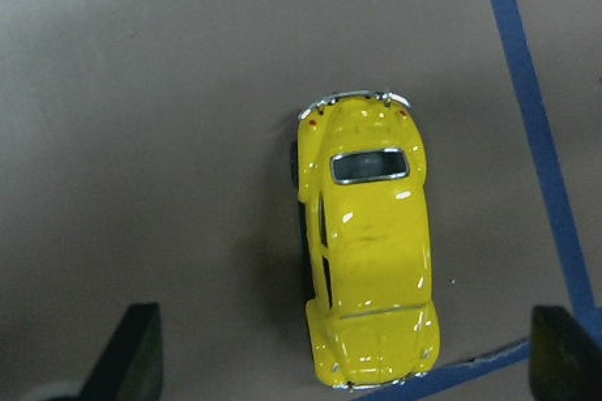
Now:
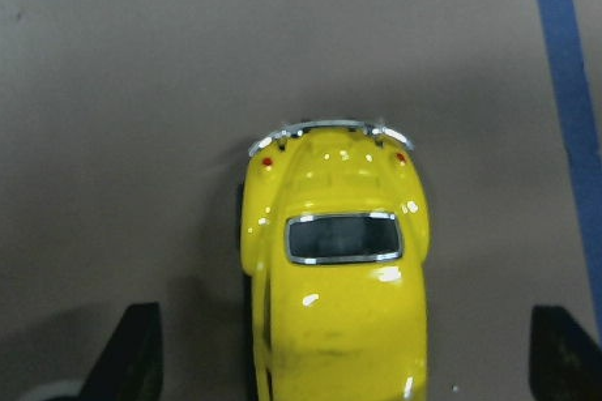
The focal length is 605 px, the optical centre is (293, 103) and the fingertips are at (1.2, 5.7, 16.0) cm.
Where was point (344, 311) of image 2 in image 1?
[373, 211]
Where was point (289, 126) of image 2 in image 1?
[325, 97]
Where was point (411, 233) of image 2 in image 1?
[414, 163]
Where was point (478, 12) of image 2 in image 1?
[450, 9]
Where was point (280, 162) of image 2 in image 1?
[321, 122]
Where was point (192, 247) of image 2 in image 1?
[261, 191]
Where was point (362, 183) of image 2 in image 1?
[378, 130]
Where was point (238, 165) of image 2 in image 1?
[290, 128]
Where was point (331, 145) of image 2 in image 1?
[355, 108]
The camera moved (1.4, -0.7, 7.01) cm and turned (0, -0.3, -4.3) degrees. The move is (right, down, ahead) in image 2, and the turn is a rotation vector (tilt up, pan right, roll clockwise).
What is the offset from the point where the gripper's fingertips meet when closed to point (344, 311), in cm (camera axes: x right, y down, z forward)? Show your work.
Match in image 1: (373, 211)
Lens distortion: small
Without the rotation = (373, 211) rotated by (0, 0.3, 4.3) degrees = (368, 217)
Shift in y = 217 - 311 = -94 px
Pixels from centre = 217 - 103 = 114 px
Depth = (focal length * move down - pixels from centre * move ahead) / shift = (605 * (-0.7) - 114 * 7.01) / (-94) = (-423.5 - 799.14) / (-94) = -1222.64 / (-94) = 13.0 cm
Right of the camera = (x - centre x) * depth / focal length = (344 - 293) * 13.0 / 605 = 1.1 cm
Down from the camera = (y - centre y) * depth / focal length = (311 - 103) * 13.0 / 605 = 4.5 cm
Offset = (right, down, depth) - fingertips = (1.1, 4.5, 13.0) - (1.2, 5.7, 16.0) = (-0.1, -1.2, -3.0) cm
Would the fingertips close on that exact spot? maybe
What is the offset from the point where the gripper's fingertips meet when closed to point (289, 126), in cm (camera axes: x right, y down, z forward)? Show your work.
Match in image 1: (325, 97)
Lens distortion: small
Without the rotation = (325, 97) rotated by (0, 0.3, 4.3) degrees = (329, 100)
Shift in x = 329 - 289 = 40 px
Pixels from centre = 329 - 293 = 36 px
Depth = (focal length * move right - pixels from centre * move ahead) / shift = (605 * 1.4 - 36 * 7.01) / 40 = (847 - 252.36) / 40 = 594.64 / 40 = 14.9 cm
Right of the camera = (x - centre x) * depth / focal length = (289 - 293) * 14.9 / 605 = -0.1 cm
Down from the camera = (y - centre y) * depth / focal length = (126 - 103) * 14.9 / 605 = 0.6 cm
Offset = (right, down, depth) - fingertips = (-0.1, 0.6, 14.9) - (1.2, 5.7, 16.0) = (-1.3, -5.1, -1.1) cm
Would the fingertips close on that exact spot? no
